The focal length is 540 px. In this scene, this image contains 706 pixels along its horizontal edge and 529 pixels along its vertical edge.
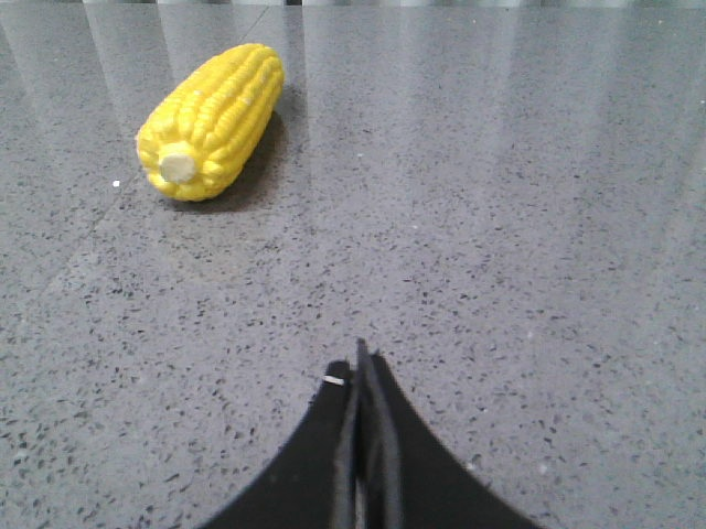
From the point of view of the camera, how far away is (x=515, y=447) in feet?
0.516

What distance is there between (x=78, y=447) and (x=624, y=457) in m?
0.156

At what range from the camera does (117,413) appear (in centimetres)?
16.7

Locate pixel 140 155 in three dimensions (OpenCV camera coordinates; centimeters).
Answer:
(-9.6, -4.4, 25.0)

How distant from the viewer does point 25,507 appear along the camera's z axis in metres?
0.143

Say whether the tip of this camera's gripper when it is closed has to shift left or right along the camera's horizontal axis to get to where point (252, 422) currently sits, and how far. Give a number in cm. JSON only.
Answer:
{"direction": "left", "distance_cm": 3.2}

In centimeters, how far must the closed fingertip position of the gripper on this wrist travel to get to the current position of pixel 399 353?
7.2

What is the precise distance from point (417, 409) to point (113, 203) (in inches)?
7.35

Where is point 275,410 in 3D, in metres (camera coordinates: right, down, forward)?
(-0.023, 0.049, 0.168)

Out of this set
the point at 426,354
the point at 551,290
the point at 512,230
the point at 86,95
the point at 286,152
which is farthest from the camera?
the point at 86,95

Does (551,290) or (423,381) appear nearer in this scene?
(423,381)

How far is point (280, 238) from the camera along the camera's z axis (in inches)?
9.65

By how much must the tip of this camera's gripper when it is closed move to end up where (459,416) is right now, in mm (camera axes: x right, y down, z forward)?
(31, 18, 50)

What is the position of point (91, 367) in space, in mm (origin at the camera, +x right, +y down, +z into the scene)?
(-86, 39, 183)

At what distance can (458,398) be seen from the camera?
0.172 m

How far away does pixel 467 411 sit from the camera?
0.168m

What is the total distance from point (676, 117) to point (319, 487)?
1.247 feet

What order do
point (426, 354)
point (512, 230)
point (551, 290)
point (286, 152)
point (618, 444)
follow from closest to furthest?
point (618, 444)
point (426, 354)
point (551, 290)
point (512, 230)
point (286, 152)

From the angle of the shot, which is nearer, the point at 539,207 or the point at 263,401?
the point at 263,401

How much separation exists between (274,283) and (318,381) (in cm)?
5.5

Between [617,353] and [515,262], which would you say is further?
[515,262]

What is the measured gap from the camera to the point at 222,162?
247 millimetres

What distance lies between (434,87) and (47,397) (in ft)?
1.085

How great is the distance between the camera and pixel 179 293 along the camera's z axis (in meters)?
0.213

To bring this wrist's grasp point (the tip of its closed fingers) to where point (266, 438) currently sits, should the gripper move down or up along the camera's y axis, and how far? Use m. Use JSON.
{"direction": "down", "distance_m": 0.023}

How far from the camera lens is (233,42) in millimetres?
515

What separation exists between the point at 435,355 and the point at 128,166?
0.683ft
